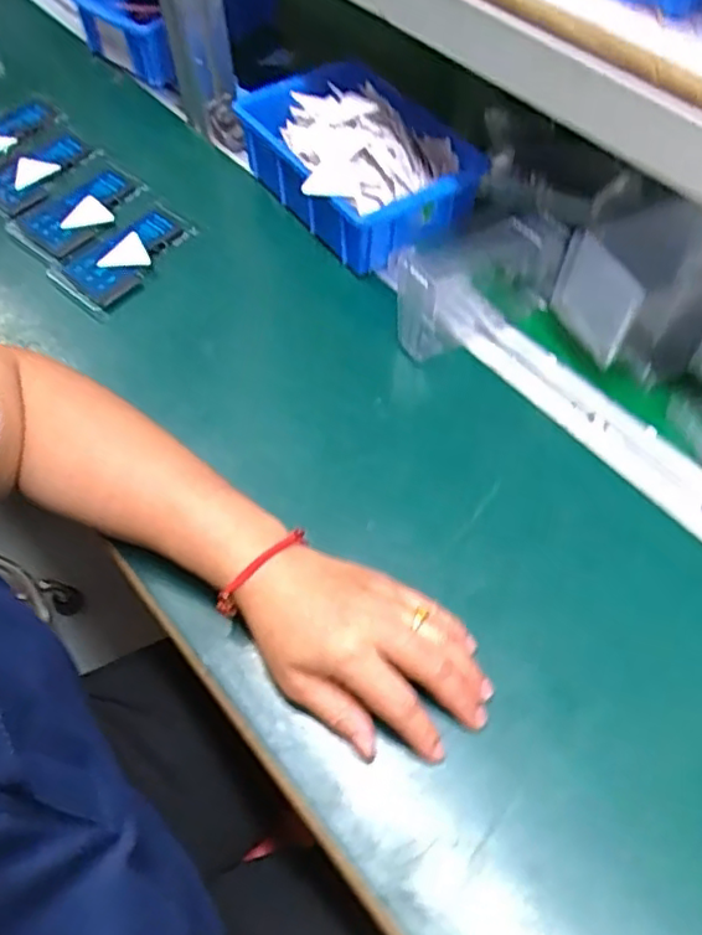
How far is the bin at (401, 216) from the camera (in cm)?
64.6
